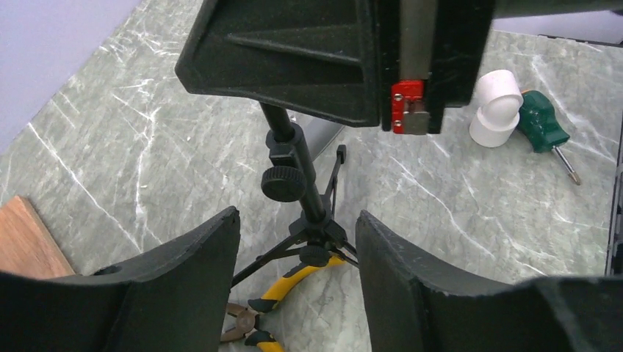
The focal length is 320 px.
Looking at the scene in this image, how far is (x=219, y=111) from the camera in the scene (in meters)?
0.405

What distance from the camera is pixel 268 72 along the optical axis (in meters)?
0.108

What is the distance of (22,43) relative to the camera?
1.427ft

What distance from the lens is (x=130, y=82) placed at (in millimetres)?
463

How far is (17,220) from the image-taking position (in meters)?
0.370

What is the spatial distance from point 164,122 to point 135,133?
4.2 cm

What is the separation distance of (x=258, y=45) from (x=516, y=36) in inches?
15.84

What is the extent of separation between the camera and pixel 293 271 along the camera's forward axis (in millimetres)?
283

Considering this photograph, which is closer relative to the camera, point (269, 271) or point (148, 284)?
point (148, 284)

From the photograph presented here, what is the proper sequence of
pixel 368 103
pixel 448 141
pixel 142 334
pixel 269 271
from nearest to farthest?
pixel 142 334
pixel 368 103
pixel 269 271
pixel 448 141

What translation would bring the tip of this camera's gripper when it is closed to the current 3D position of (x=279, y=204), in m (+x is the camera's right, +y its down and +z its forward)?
(-0.026, 0.011, 0.183)

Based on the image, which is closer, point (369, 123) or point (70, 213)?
point (369, 123)

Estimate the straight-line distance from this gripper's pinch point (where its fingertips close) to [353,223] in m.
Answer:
0.168

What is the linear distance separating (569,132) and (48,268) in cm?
55.5

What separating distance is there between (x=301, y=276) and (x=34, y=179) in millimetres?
387

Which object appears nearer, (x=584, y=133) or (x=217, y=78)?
(x=217, y=78)

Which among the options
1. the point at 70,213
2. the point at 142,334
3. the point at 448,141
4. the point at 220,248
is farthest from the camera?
the point at 70,213

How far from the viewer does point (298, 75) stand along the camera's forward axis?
0.106 meters

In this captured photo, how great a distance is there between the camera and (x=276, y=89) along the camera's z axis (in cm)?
11.2

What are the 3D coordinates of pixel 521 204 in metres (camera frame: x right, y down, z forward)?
(0.193, 0.024, 0.288)

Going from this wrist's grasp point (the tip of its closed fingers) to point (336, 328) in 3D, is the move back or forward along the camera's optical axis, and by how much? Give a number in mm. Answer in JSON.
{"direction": "forward", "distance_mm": 121}

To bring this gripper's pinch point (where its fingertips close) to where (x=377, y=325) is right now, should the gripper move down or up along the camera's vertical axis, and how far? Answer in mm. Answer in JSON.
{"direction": "down", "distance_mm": 29}

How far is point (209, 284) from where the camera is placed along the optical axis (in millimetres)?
102

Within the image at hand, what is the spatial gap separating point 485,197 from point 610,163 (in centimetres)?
11.8

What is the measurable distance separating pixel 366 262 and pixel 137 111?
1.401ft

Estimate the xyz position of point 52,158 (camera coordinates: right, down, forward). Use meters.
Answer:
(-0.349, -0.027, 0.424)

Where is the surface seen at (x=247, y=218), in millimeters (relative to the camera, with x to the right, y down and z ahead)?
(-65, 43, 331)
